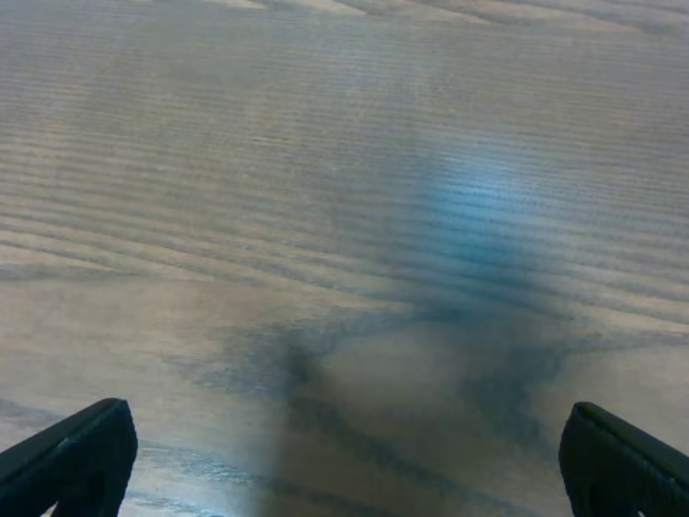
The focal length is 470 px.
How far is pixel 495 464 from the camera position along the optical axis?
173 mm

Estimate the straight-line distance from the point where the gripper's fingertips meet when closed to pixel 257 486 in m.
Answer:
0.097

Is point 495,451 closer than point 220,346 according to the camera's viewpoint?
Yes

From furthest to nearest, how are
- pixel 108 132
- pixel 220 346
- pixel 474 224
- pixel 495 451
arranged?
pixel 108 132
pixel 474 224
pixel 220 346
pixel 495 451

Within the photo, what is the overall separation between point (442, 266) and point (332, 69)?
0.132m

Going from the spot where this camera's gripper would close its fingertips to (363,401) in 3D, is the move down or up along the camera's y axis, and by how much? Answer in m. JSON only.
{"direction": "down", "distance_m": 0.022}

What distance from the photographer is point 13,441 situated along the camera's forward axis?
181 mm

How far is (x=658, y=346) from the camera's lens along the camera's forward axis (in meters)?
0.189

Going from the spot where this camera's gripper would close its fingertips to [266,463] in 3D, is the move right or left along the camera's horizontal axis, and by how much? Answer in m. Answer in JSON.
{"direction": "left", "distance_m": 0.029}

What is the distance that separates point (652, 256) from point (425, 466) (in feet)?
0.446

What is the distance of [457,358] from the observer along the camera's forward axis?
190mm

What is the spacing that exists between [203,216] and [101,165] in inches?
2.56

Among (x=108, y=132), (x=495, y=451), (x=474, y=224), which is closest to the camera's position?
(x=495, y=451)

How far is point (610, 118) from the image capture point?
0.239m

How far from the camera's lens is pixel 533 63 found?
0.258 m

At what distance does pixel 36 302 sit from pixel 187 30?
0.178m

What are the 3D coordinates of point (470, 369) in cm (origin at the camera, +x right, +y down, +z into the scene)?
(5.1, 4.5, 18.7)

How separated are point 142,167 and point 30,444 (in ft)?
0.622

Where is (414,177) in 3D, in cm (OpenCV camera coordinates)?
(3.4, -4.0, 22.8)

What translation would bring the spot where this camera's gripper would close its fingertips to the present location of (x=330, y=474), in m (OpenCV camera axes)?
(-0.004, 0.047, 0.078)

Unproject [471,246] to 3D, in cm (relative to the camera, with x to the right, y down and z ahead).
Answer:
(5.7, -0.5, 21.1)

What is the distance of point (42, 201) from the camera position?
23.0cm

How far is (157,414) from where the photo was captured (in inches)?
7.26

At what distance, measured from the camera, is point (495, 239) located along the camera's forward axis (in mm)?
212

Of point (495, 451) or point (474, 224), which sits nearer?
point (495, 451)

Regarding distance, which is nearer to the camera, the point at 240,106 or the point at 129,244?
the point at 129,244

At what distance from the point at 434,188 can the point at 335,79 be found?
88 mm
